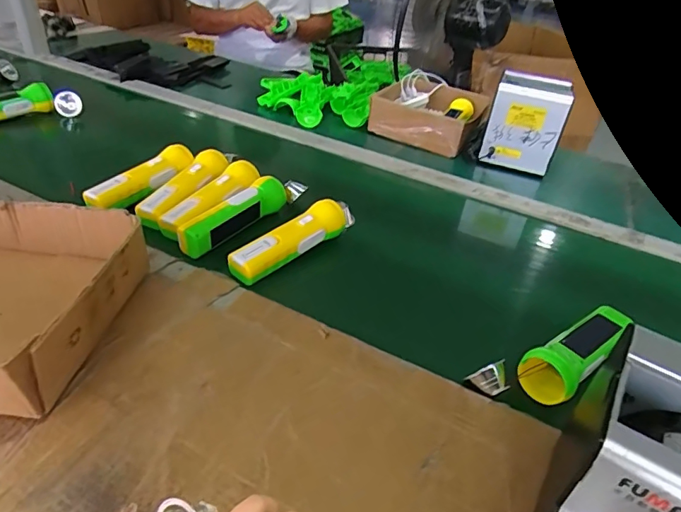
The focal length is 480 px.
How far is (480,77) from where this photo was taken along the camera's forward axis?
5.072 feet

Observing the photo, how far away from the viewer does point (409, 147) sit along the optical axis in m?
0.91

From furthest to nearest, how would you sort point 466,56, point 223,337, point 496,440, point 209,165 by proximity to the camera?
point 466,56 → point 209,165 → point 223,337 → point 496,440

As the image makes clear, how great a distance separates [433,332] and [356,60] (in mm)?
1548

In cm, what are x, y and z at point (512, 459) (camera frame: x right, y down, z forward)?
(14.5, 17.1, 40.0)

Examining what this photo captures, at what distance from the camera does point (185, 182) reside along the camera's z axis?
2.188ft

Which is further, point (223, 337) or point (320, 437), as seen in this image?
point (223, 337)

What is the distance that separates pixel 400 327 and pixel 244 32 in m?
1.37

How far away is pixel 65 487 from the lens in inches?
13.81

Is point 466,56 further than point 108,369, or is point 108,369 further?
point 466,56

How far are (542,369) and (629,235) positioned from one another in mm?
383

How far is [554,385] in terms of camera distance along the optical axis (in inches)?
17.73

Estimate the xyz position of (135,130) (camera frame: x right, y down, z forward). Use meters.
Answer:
(-0.460, -0.281, 1.065)

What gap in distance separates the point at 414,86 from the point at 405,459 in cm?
80.7

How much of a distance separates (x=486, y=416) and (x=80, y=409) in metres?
0.35

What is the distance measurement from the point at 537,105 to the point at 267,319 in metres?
0.61

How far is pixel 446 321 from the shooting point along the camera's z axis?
61.6cm

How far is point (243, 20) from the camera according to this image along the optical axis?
1621 millimetres

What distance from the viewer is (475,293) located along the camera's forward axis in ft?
2.00

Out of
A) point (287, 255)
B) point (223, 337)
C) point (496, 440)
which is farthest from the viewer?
point (287, 255)

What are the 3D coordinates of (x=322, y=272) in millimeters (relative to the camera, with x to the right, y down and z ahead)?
(-24, 22, 643)

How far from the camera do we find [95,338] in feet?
1.46

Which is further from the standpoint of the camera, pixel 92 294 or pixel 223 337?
pixel 223 337
